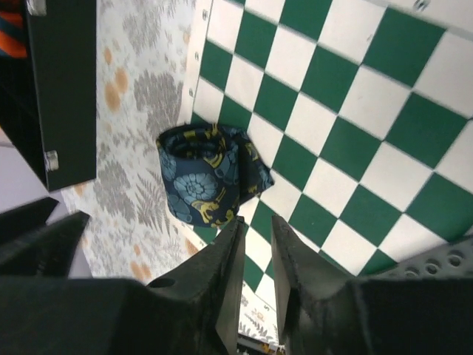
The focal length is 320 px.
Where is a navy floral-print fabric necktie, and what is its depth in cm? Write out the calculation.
Position in the image: (213, 169)
Opposite edges: (164, 183), (263, 163)
Apparent span = √((263 − 164)² + (183 − 163)²) = 101 px
Real span ≈ 9.0 cm
Distance from the camera = focal length × real span ÷ apparent span = 320 × 9.0 ÷ 101 = 28.5 cm
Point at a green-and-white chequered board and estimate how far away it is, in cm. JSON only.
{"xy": [403, 121], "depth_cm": 20.4}
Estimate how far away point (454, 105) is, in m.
0.18
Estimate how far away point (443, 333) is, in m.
0.03
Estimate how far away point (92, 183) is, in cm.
57.8
